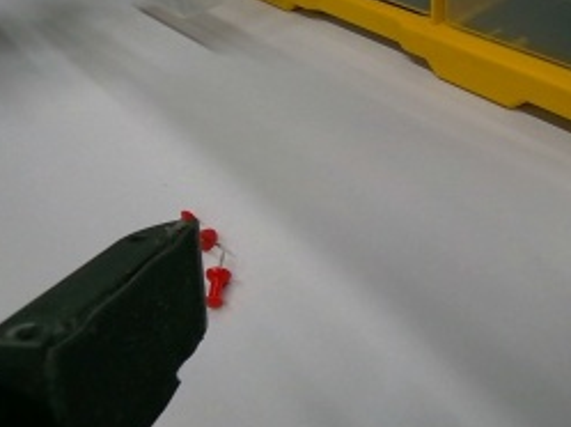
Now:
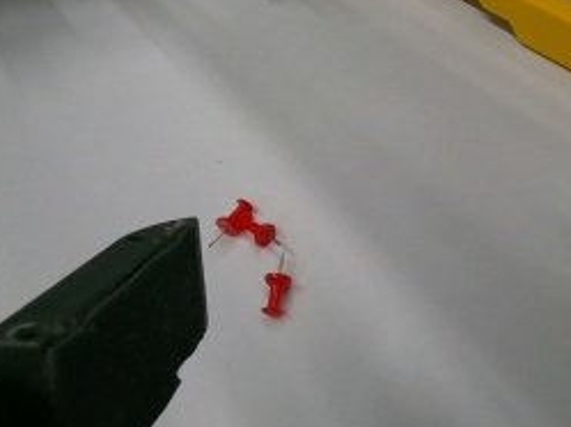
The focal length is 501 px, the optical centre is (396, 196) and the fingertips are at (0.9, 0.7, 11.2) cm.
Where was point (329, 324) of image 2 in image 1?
[269, 315]
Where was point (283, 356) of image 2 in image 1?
[223, 342]
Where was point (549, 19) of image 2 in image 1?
[458, 54]
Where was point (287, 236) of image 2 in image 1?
[227, 240]
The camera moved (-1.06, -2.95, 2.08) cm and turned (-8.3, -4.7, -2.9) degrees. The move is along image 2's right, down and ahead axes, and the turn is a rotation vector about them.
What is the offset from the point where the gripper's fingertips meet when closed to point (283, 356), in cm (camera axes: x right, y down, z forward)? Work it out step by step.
Same point in image 1: (223, 342)
Lens distortion: small
Corrected for the turn = (223, 342) rotated by (8.3, 4.7, 2.9) degrees = (267, 256)
Shift in y = 256 - 356 = -100 px
Pixels from centre = 256 - 196 = 60 px
Depth = (focal length * move down - pixels from centre * move ahead) / shift = (501 * (-2.95) - 60 * 2.08) / (-100) = (-1477.95 - 124.8) / (-100) = -1602.75 / (-100) = 16.0 cm
Right of the camera = (x - centre x) * depth / focal length = (283 - 396) * 16.0 / 501 = -3.6 cm
Down from the camera = (y - centre y) * depth / focal length = (356 - 196) * 16.0 / 501 = 5.1 cm
Offset = (right, down, depth) - fingertips = (-3.6, 5.1, 16.0) - (0.9, 0.7, 11.2) = (-4.5, 4.4, 4.8) cm
Would the fingertips close on that exact spot? no
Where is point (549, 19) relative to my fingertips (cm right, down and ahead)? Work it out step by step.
Same point in image 1: (458, 54)
Lens distortion: small
Corrected for the turn = (458, 54) rotated by (8.3, 4.7, 2.9) degrees = (514, -26)
Shift in y = -26 - 19 = -45 px
Pixels from centre = -26 - 196 = -222 px
Depth = (focal length * move down - pixels from centre * move ahead) / shift = (501 * (-2.95) - (-222) * 2.08) / (-45) = (-1477.95 - (-461.76)) / (-45) = -1016.19 / (-45) = 22.6 cm
Right of the camera = (x - centre x) * depth / focal length = (549 - 396) * 22.6 / 501 = 6.9 cm
Down from the camera = (y - centre y) * depth / focal length = (19 - 196) * 22.6 / 501 = -8.0 cm
Offset = (right, down, depth) - fingertips = (6.9, -8.0, 22.6) - (0.9, 0.7, 11.2) = (6.0, -8.7, 11.4) cm
Would the fingertips close on that exact spot? no
